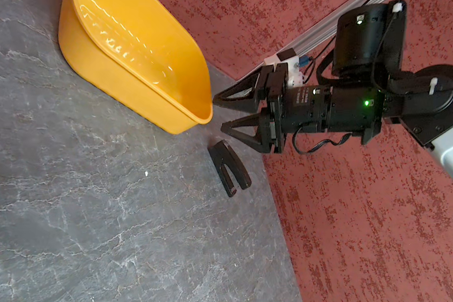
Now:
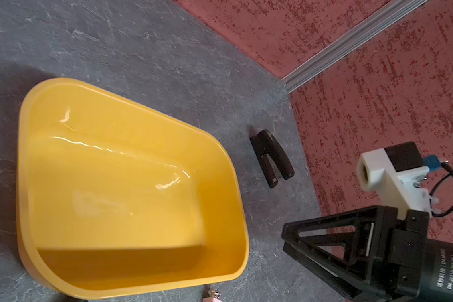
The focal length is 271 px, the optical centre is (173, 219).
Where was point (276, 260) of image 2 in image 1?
[236, 270]
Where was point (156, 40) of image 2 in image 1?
hidden
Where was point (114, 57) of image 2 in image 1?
[57, 77]
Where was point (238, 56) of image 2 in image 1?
hidden
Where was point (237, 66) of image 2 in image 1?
hidden
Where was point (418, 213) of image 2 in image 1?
moved
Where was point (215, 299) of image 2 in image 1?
out of view
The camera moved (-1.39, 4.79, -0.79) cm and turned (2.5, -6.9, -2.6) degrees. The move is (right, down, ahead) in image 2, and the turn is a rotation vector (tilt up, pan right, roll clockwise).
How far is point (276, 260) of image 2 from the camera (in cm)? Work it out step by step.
Match in image 1: (236, 270)
Lens distortion: small
Corrected for the turn = (236, 270) rotated by (-2.5, 6.9, 2.6) degrees = (270, 288)
Parallax in y = 288 − 260 = 28 px
Pixels from centre = 288 − 219 = 69 px
Depth = (focal length × move down − pixels from centre × move ahead) / parallax = (271 × 4.79 − 69 × (-0.79)) / 28 = (1298.09 − (-54.51)) / 28 = 1352.6 / 28 = 48.3 cm
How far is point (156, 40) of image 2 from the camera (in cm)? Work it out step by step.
Match in image 1: hidden, so can't triangulate
Estimated depth ≈ 42.0 cm
